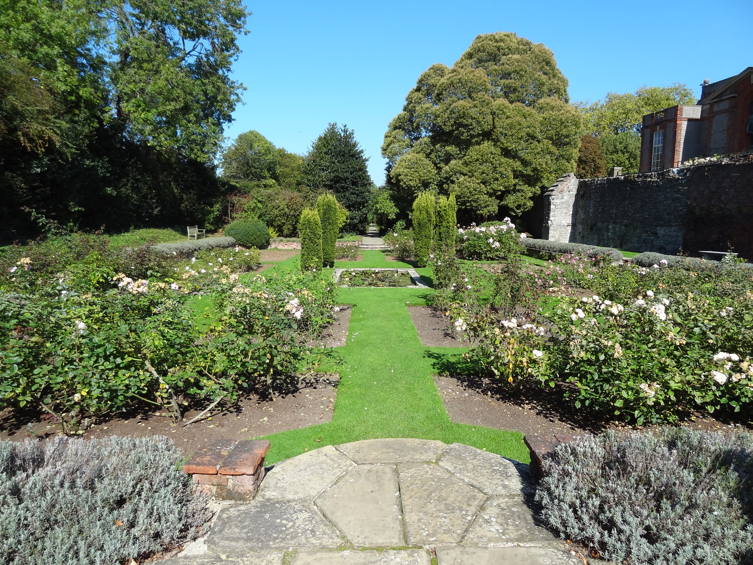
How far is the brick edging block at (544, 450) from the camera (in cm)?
263.7
